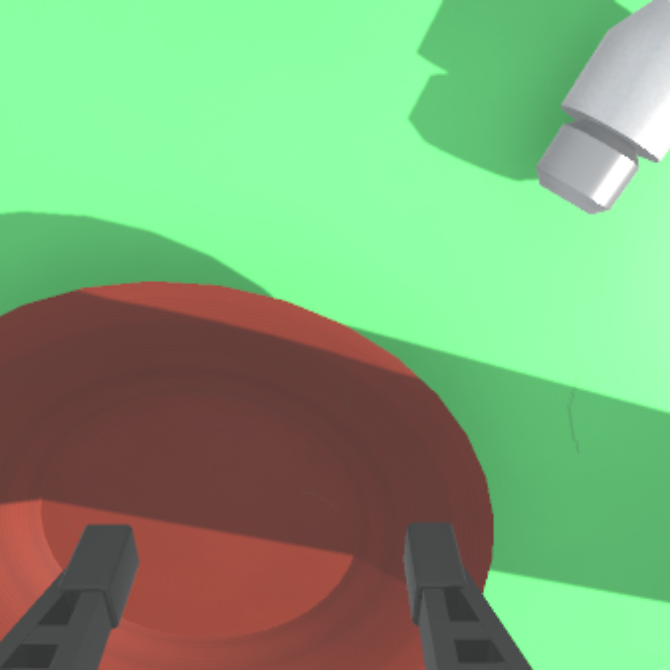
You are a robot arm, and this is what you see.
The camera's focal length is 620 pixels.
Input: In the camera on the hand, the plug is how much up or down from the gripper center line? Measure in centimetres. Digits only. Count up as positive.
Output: 7.7
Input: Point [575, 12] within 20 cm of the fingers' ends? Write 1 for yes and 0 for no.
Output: 1
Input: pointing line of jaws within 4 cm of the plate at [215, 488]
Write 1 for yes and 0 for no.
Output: 1
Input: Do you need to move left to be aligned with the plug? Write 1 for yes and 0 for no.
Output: 0
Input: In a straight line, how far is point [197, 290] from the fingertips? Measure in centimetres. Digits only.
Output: 5.2
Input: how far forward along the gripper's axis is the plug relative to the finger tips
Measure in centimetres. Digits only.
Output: 2.7
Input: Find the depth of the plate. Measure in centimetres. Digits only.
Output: 16.4
